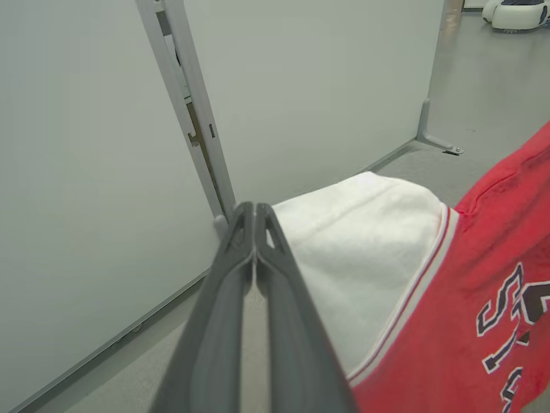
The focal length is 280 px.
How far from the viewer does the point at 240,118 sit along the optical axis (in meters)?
0.679

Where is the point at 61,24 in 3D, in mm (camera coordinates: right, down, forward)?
(-338, -289, 389)

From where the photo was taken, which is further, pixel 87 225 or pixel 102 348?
pixel 102 348

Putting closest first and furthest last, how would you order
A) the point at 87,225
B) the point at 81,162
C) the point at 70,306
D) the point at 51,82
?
1. the point at 51,82
2. the point at 81,162
3. the point at 87,225
4. the point at 70,306

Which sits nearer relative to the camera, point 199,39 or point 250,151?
point 199,39

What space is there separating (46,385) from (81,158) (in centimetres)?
59.9

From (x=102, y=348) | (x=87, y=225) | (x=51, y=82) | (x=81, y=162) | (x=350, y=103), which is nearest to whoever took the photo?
(x=51, y=82)

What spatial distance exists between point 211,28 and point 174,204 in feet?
1.302

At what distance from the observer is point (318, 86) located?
0.791 meters

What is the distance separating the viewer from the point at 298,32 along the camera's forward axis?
26.40 inches

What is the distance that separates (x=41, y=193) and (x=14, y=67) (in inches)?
8.53

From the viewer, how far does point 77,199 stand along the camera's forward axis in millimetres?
515

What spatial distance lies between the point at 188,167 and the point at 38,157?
294 millimetres

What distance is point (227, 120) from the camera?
0.658m

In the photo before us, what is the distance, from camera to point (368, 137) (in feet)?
3.432

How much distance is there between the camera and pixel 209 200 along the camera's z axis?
73.3 cm

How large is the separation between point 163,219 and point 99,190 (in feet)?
0.550

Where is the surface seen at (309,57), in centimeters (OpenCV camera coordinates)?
(9.0, -38.8, 72.4)

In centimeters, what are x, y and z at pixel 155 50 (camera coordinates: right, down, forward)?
(-22.5, -29.7, 49.6)

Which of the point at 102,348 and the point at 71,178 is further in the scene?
the point at 102,348

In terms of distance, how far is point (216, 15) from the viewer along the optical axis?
536 mm

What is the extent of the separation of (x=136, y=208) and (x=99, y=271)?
174mm

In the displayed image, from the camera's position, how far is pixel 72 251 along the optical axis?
1.812ft
